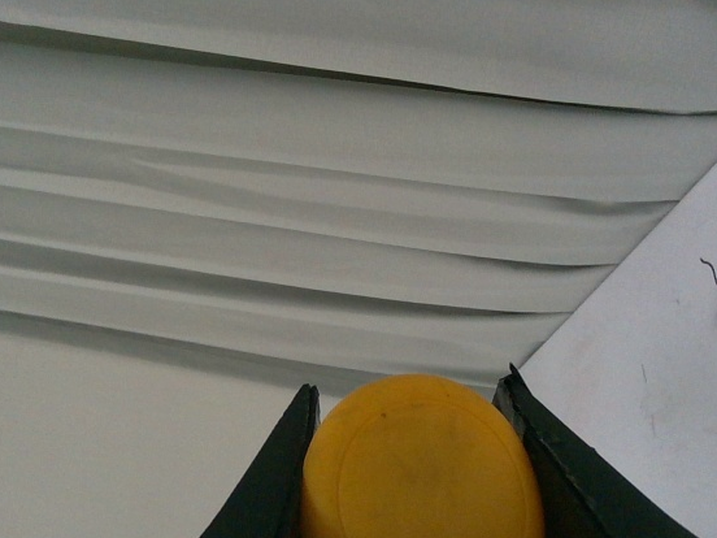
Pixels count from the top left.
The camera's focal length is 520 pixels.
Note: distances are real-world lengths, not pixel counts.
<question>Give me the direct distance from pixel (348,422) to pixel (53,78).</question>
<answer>41 centimetres</answer>
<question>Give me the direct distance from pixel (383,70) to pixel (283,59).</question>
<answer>7 centimetres</answer>
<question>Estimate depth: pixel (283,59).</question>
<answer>35 centimetres</answer>
